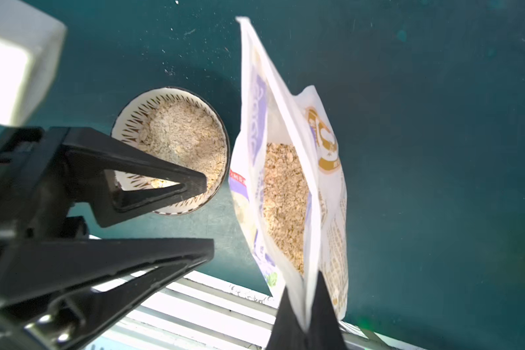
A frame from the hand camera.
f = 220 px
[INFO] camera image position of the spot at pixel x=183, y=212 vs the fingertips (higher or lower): higher
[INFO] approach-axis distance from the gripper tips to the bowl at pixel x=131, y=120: 5.9 inches
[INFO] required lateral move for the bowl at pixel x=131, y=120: left
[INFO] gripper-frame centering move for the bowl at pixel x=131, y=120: 6.5 inches to the left and 1.1 inches up
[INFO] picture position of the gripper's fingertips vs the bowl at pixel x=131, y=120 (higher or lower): lower
